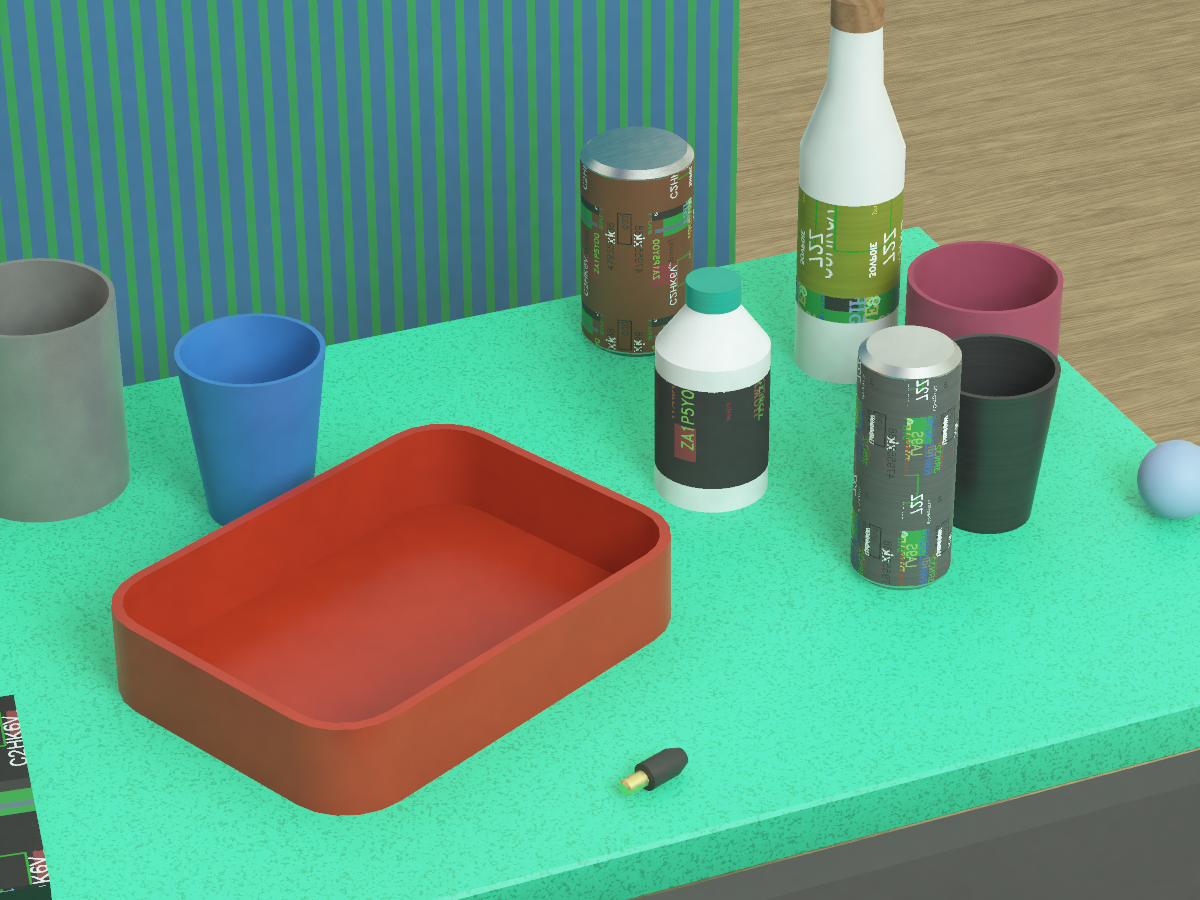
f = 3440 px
would the cup seen at [252, 407] be more than 4.9 centimetres across
1. No
2. Yes
Answer: 2. Yes
Width across the can seen at [634, 236], please.
1. 1 centimetre
2. 2 centimetres
3. 3 centimetres
4. 7 centimetres
Answer: 4. 7 centimetres
How wide does the bottle seen at [712, 399] measure?
1. 24 centimetres
2. 10 centimetres
3. 6 centimetres
4. 15 centimetres
Answer: 3. 6 centimetres
